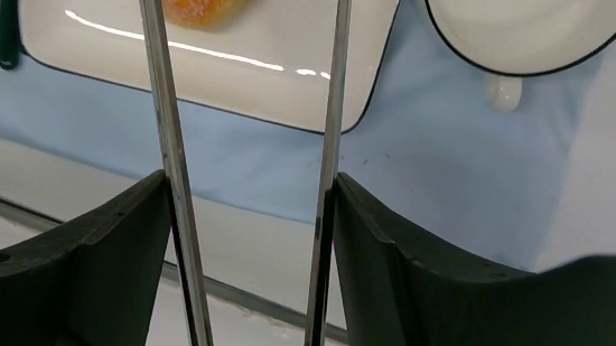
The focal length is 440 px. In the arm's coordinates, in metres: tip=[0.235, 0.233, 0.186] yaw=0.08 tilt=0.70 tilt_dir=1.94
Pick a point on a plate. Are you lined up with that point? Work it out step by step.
Plate: at (261, 67)
Going straight down, the gripper lands at: (311, 111)
Gap right in the picture ≈ -0.035 m
Gap up in the picture ≈ 0.027 m
Picture right, in the arm's axes = (cos(yaw), sin(yaw)) = (cos(0.08), sin(0.08)) = (0.997, 0.080)
Picture up, in the arm's axes = (-sin(yaw), cos(yaw)) = (-0.080, 0.997)
Move = gap right × picture right + gap up × picture up = -0.035 × (0.997, 0.080) + 0.027 × (-0.080, 0.997) = (-0.037, 0.024) m
Goal = tip + move = (0.235, 0.233) + (-0.037, 0.024) = (0.198, 0.257) m
Distance to move = √((-0.037)² + 0.024²) = 0.044 m
Lined up (within 0.02 m)? 0.044 ≥ 0.02, so no
